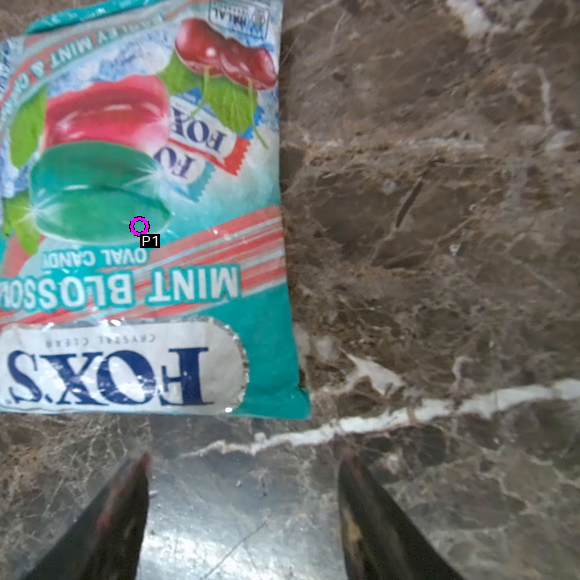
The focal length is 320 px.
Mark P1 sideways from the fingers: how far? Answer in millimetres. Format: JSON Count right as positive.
{"right_mm": -32}

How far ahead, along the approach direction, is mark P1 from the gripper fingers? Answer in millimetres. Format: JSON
{"result_mm": 42}

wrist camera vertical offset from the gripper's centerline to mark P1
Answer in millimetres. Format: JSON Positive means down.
{"down_mm": -56}

